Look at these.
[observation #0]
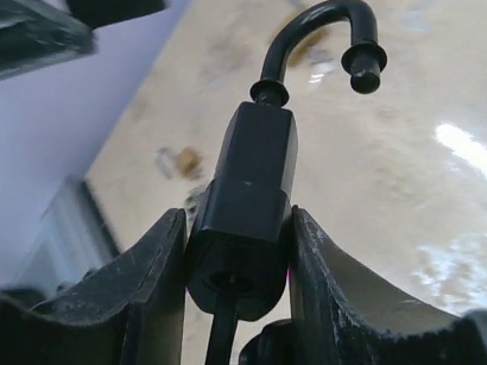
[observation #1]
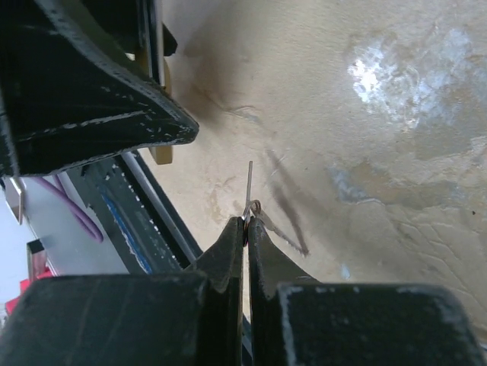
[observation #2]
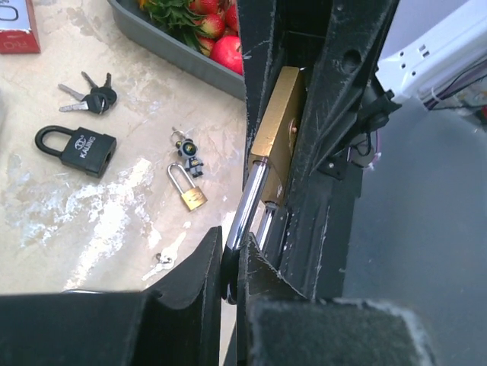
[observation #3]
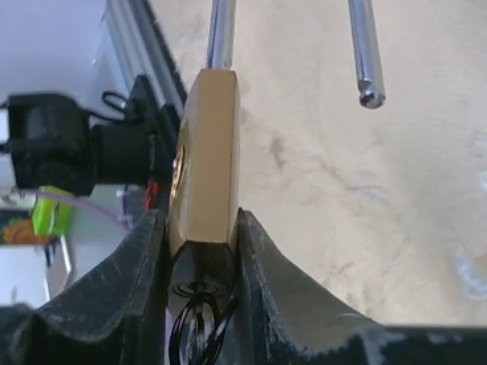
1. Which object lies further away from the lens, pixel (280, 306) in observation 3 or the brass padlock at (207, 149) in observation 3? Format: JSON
{"answer": "brass padlock at (207, 149) in observation 3"}
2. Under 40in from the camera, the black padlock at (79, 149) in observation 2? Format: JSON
{"answer": true}
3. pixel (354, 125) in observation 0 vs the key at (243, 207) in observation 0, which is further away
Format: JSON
{"answer": "pixel (354, 125) in observation 0"}
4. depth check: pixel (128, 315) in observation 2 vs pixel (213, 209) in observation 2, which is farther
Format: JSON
{"answer": "pixel (213, 209) in observation 2"}
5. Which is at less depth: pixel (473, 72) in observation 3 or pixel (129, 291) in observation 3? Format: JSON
{"answer": "pixel (129, 291) in observation 3"}
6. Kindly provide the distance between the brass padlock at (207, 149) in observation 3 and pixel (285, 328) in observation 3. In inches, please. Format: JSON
{"answer_in": 1.9}
